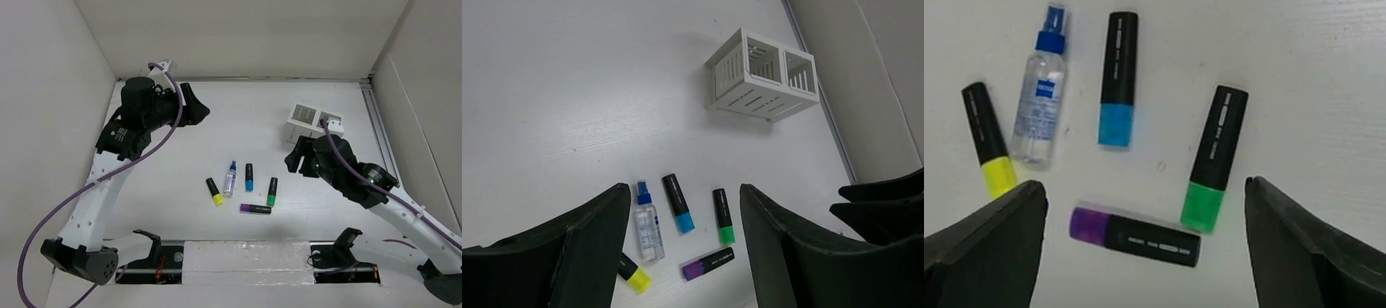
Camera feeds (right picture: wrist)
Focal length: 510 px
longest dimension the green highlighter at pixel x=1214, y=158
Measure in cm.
My estimate is 10.5 cm.
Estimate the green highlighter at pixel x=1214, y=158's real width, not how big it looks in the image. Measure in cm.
Roughly 2.6 cm.
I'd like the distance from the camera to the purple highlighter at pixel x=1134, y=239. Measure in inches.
14.9 in or so.
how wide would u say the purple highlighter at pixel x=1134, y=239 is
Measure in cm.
It measures about 2.6 cm.
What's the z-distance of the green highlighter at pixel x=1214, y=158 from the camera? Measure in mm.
It's about 356 mm away.
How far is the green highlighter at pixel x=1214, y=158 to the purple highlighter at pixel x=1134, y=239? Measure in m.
Estimated: 0.088 m.
